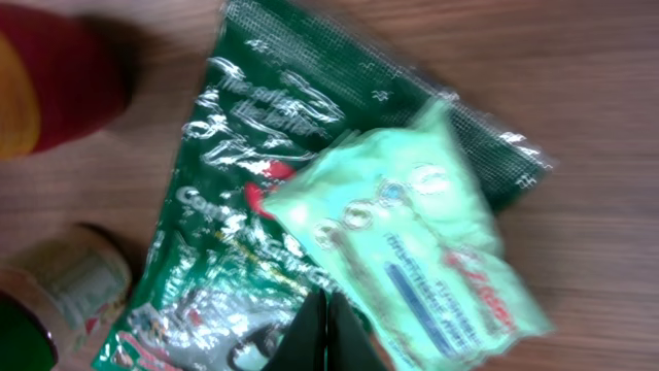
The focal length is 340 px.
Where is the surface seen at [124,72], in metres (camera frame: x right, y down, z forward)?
(-0.101, -0.056, 0.166)

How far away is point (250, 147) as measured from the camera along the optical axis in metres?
0.151

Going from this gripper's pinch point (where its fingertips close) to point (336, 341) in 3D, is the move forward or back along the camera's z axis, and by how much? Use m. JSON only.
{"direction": "back", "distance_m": 0.030}

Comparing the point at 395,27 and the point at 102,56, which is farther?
the point at 102,56

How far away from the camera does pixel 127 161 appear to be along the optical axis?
7.43 inches

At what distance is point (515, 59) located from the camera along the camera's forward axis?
0.123 metres

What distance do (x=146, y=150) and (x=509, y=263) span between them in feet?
0.638

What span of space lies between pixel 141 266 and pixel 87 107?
4.58 inches

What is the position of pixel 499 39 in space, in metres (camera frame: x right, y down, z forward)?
(0.064, -0.053, 0.122)

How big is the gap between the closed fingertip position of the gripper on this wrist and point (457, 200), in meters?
0.062

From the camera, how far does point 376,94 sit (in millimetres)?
135

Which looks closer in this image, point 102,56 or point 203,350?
point 102,56

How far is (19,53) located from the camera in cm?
12.0

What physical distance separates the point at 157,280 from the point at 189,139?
0.291ft

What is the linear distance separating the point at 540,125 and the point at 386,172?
0.065 meters

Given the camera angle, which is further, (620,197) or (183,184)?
(183,184)

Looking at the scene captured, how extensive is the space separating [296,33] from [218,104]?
4.6 cm

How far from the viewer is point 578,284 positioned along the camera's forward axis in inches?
5.99

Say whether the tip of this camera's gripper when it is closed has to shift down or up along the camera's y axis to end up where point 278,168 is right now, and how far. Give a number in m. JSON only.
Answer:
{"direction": "up", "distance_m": 0.042}

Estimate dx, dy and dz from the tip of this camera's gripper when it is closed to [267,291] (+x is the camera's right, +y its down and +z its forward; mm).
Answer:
(-31, 21, 79)

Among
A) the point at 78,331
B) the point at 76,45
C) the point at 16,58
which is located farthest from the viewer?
the point at 78,331

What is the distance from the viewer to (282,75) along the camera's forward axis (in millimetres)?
140

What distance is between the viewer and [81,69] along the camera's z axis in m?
0.141

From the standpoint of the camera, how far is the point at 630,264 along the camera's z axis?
0.143 metres

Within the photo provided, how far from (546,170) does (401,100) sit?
6.7cm

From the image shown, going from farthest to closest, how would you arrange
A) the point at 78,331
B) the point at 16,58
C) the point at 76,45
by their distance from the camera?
the point at 78,331 → the point at 76,45 → the point at 16,58

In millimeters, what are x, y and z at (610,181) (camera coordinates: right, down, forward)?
(113, -1, 132)
